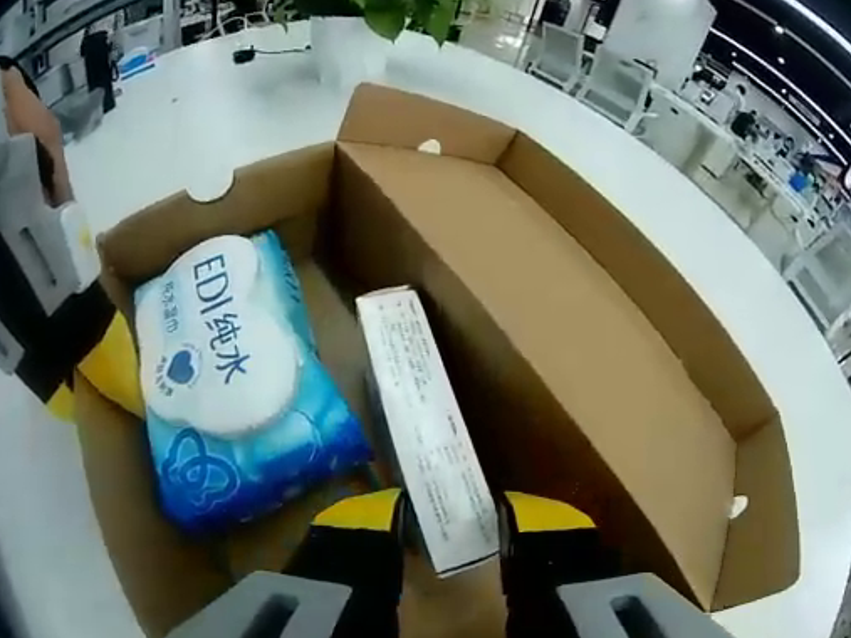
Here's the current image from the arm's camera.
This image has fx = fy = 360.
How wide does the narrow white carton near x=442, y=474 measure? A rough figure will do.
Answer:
About 3 centimetres across.
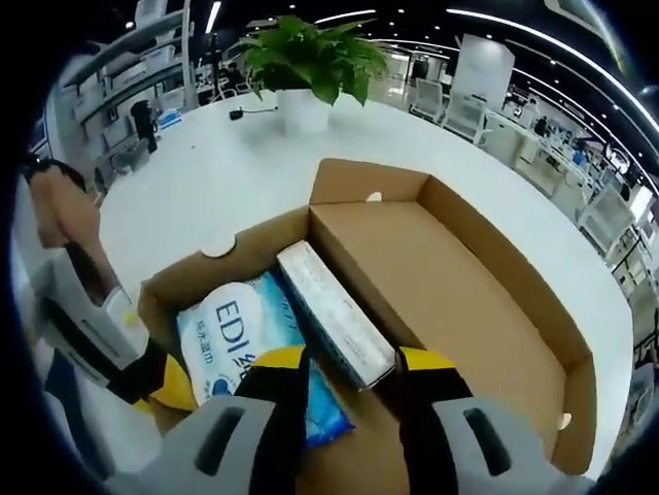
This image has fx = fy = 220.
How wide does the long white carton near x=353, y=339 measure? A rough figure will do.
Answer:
About 3 centimetres across.
